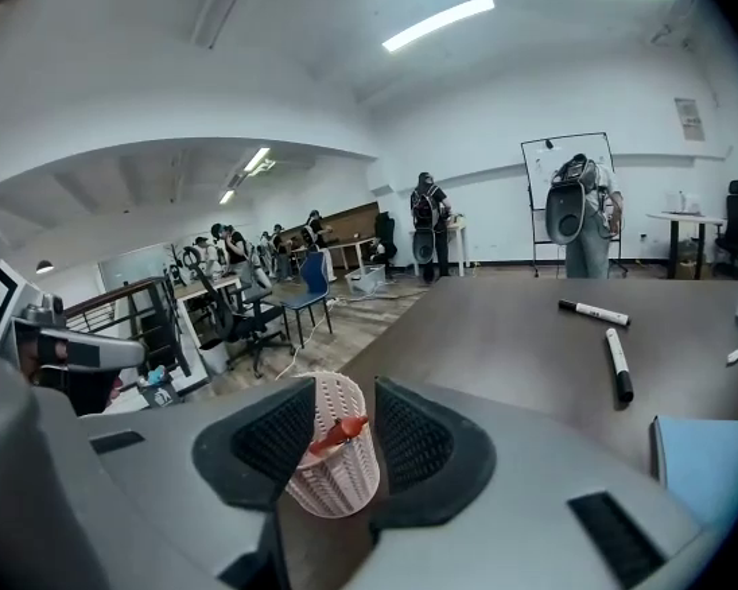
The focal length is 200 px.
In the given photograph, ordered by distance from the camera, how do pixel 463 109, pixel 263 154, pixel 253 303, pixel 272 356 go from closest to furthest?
pixel 253 303 < pixel 272 356 < pixel 463 109 < pixel 263 154

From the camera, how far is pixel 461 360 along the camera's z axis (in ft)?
0.948

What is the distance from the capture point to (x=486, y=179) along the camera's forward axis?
2.557 meters

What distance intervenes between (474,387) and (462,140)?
3.478 meters

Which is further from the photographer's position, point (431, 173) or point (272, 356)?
point (431, 173)

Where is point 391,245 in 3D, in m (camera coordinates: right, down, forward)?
(0.406, -0.874, 3.571)

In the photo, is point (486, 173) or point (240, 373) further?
point (486, 173)

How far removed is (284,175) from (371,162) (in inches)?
120.41

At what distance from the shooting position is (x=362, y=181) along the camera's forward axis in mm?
3754

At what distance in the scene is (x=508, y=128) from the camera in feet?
6.629

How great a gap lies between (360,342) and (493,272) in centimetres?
220.9

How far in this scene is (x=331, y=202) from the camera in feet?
14.463

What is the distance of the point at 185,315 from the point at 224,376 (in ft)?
2.952

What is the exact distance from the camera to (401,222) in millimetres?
3520

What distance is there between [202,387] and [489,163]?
13.943 feet

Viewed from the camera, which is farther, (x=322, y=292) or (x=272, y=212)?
(x=272, y=212)

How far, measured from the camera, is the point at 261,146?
69.53 inches

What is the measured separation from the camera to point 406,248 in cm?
364.2

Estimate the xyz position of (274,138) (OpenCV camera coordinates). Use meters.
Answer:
(-1.007, -1.723, 1.704)

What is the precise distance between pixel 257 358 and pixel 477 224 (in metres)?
3.393

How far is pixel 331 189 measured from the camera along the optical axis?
426.4cm

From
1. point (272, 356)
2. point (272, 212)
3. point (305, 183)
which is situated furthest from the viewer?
point (272, 212)

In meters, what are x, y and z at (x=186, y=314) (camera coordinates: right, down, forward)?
(-1.972, 0.256, 1.714)
